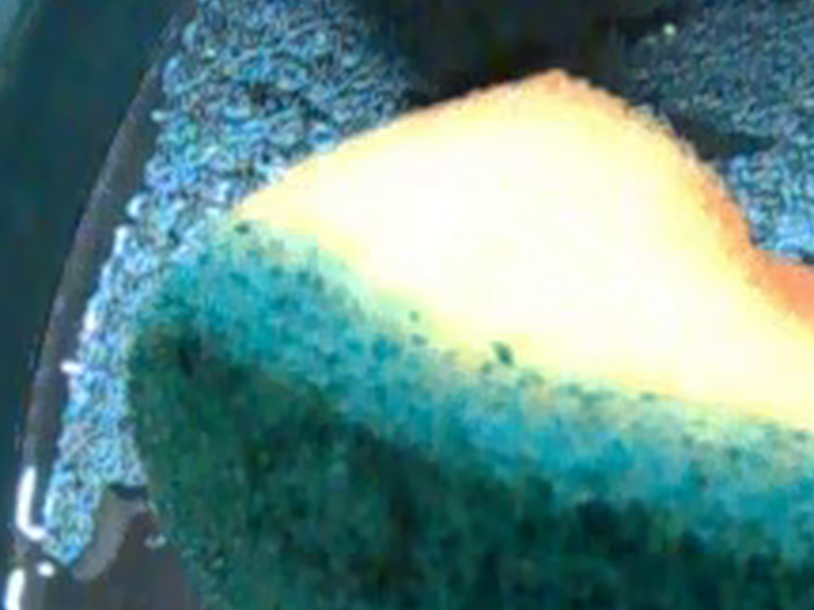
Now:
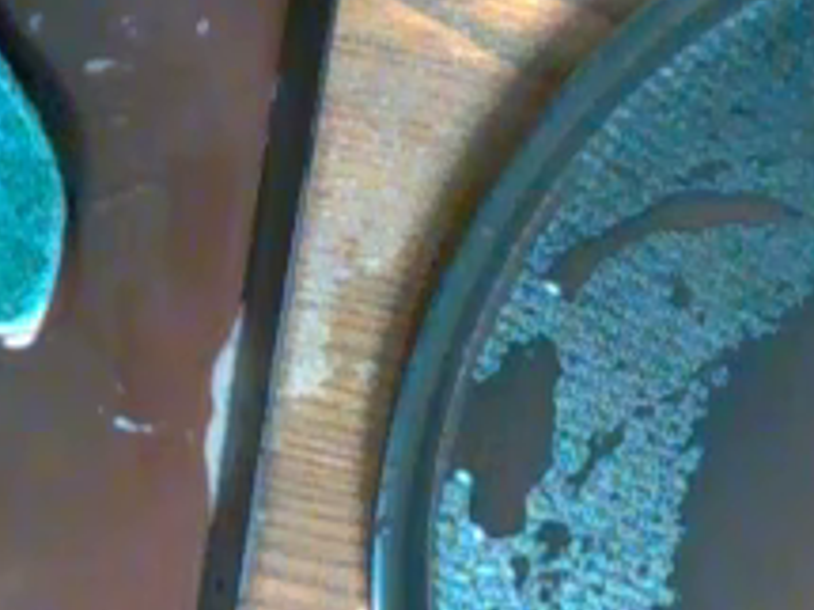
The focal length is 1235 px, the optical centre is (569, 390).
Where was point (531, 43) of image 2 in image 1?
out of view
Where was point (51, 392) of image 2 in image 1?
out of view
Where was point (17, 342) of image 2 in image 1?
out of view
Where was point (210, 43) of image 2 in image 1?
out of view
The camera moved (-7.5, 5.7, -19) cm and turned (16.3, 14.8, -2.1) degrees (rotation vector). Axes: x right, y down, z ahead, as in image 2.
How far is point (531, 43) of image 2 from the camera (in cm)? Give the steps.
In image 1: out of view, so can't triangulate
Estimated depth ~ 30.2 cm
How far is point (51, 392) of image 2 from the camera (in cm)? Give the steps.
In image 1: out of view, so can't triangulate
Estimated depth ~ 28.3 cm
